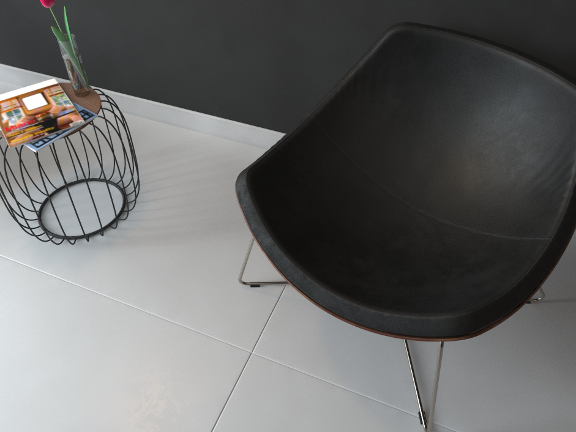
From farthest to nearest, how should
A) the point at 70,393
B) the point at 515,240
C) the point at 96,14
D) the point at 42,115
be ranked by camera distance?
the point at 96,14, the point at 42,115, the point at 70,393, the point at 515,240

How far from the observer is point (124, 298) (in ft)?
5.58

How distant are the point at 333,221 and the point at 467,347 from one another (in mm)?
528

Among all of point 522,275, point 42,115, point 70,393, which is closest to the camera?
point 522,275

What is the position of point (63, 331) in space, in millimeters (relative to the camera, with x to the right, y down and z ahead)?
(-660, 338, 1623)

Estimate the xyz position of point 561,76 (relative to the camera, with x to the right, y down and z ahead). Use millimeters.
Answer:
(674, -344, 1317)

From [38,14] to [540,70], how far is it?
76.9 inches

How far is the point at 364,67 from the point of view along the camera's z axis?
1.57 metres

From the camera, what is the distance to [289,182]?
151cm

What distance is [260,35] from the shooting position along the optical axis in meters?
1.85

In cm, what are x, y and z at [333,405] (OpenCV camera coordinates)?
(12, 49, 147)

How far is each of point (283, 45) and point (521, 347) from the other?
3.97 feet

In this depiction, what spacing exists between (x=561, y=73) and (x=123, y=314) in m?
1.39

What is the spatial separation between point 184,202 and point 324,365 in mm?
807

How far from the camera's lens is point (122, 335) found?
1613 millimetres

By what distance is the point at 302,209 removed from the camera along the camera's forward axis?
1490mm

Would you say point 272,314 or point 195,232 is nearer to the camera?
point 272,314

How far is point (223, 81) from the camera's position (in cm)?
206

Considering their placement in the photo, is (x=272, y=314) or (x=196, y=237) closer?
(x=272, y=314)

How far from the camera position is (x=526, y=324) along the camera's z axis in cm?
164

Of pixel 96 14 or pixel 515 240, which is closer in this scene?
pixel 515 240

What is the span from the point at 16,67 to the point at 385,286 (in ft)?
6.86

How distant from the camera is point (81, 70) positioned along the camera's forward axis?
5.41 ft
